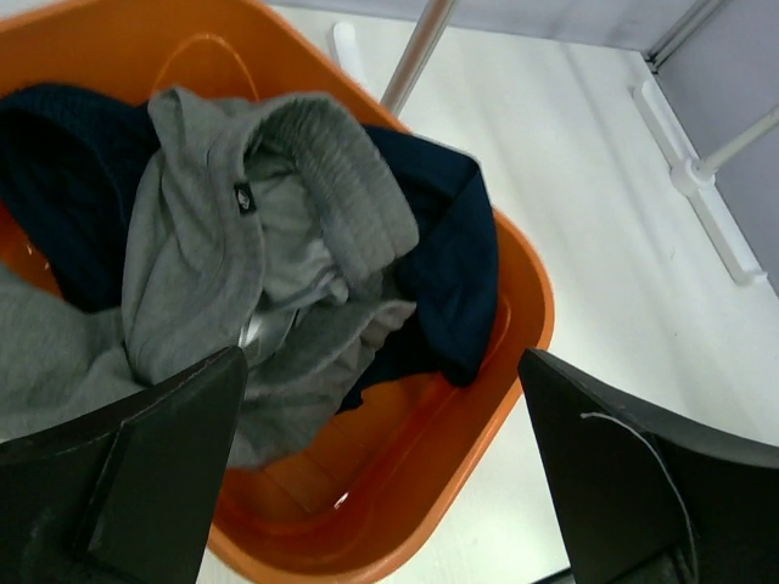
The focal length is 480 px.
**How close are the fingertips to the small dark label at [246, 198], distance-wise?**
~15.3 centimetres

